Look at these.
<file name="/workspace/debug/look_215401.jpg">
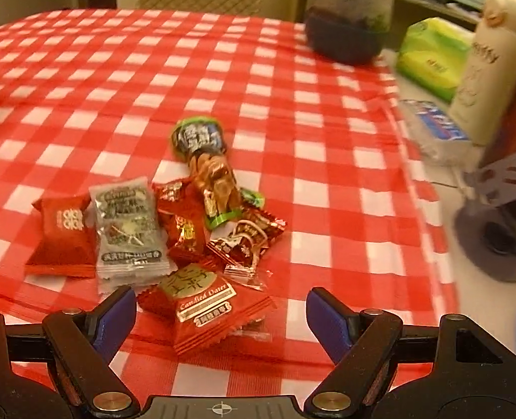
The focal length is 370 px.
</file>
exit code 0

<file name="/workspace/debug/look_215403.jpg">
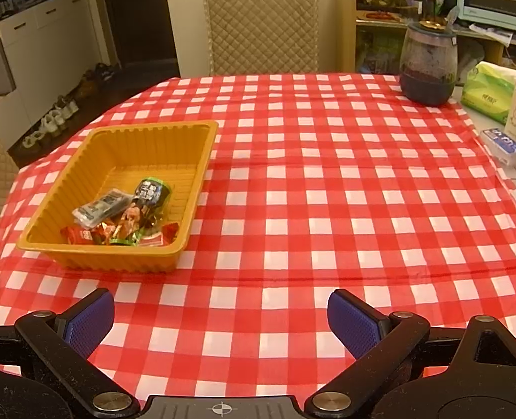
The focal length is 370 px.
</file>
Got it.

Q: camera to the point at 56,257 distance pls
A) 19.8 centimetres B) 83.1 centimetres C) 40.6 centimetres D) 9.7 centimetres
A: C
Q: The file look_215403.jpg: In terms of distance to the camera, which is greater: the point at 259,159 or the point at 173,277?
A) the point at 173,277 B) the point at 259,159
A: B
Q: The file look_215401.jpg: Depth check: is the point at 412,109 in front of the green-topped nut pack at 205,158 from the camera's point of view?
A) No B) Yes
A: A
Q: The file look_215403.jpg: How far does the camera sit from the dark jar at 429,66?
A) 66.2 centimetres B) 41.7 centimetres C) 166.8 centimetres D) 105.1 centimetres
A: A
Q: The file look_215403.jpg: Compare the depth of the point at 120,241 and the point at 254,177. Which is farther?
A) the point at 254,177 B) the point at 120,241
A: A
